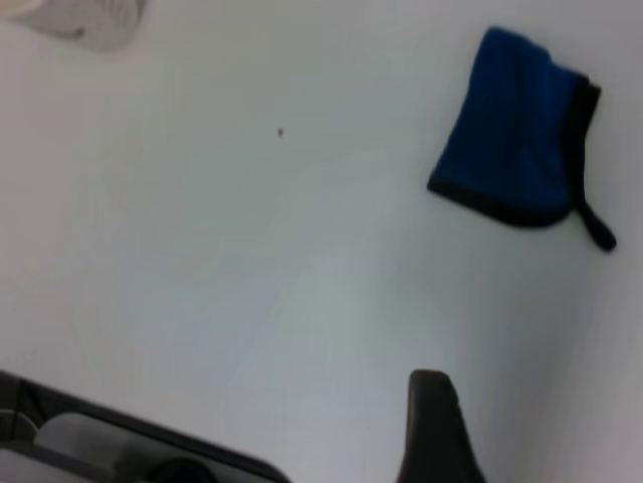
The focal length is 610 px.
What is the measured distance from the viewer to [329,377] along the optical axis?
0.43 metres

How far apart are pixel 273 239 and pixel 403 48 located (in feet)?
0.53

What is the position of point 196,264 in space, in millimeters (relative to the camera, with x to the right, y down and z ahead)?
(-87, 13, 444)

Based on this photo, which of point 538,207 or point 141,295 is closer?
point 538,207

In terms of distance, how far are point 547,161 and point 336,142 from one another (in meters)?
0.14

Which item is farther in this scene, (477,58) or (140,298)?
(140,298)

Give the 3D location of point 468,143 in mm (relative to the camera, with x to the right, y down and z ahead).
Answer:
(101, -69, 407)

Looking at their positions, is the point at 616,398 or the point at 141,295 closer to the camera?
the point at 616,398

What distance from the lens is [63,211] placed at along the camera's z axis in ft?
1.50

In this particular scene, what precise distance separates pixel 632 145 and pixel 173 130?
1.033 ft

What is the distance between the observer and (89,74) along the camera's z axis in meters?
0.45

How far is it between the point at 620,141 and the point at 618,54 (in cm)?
5.7

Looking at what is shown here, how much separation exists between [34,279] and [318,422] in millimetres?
235

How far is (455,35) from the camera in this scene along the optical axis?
42.0 centimetres

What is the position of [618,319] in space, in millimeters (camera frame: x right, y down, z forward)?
(200, 48, 408)

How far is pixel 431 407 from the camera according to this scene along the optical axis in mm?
107

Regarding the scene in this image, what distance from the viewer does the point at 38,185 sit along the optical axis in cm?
45.8

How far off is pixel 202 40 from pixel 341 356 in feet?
0.81

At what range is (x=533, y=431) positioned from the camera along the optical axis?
1.366 ft

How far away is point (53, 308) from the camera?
45.7cm

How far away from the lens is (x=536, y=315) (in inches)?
16.33
